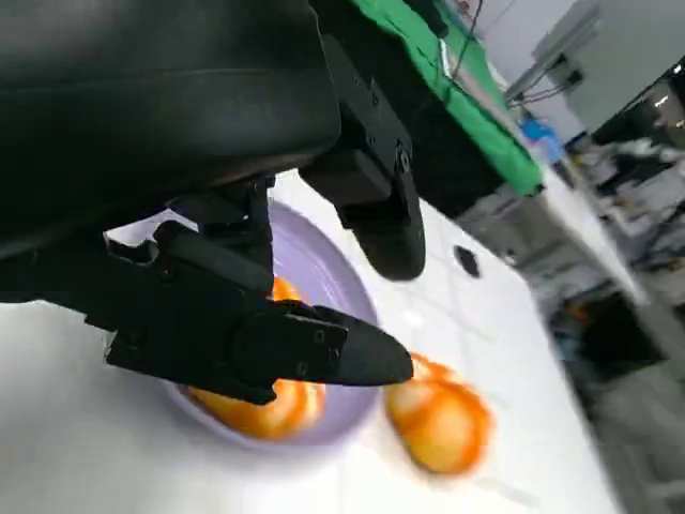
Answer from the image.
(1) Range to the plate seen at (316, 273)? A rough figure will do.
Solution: 36 centimeters
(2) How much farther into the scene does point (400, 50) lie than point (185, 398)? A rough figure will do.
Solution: 54 centimeters
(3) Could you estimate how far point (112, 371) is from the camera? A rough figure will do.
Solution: 22 centimeters
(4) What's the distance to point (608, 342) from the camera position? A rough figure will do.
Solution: 235 centimeters
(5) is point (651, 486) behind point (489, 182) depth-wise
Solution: yes
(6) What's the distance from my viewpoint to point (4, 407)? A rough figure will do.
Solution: 18 centimeters
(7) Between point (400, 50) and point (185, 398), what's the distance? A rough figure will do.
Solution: 72 centimeters
